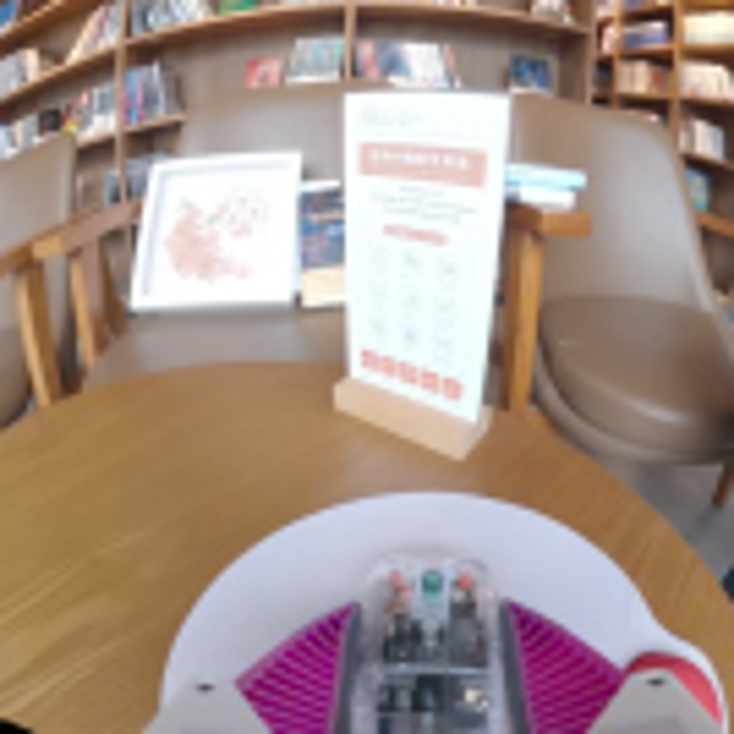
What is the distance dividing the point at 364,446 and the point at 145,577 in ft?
0.536

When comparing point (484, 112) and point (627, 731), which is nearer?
point (627, 731)

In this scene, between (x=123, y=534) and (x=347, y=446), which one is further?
(x=347, y=446)

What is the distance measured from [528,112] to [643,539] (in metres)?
0.868

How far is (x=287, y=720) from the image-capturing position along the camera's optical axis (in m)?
0.082

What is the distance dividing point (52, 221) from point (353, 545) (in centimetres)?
100.0

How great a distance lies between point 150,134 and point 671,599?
2.296 metres

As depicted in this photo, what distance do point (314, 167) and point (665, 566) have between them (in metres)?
0.848

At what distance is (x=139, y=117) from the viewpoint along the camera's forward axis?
1.528m

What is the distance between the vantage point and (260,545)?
23.9 centimetres

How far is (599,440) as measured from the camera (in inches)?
23.38

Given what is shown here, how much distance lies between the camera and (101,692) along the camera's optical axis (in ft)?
0.518

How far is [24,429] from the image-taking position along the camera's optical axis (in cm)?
33.9

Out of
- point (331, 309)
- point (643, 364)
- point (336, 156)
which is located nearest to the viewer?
point (643, 364)

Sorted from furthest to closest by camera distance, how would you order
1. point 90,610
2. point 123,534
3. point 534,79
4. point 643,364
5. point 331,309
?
point 534,79
point 331,309
point 643,364
point 123,534
point 90,610

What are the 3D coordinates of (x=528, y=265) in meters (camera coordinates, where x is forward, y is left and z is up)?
(0.618, -0.215, 0.143)

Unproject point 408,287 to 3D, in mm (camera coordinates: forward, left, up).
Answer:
(291, -24, 49)

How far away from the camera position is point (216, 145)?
0.841 m

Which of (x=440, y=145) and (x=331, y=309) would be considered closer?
(x=440, y=145)

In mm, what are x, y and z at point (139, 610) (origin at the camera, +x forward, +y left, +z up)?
(202, 122, -118)

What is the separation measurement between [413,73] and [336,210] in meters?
1.071

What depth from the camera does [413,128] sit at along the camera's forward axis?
243mm

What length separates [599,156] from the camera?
0.844 meters
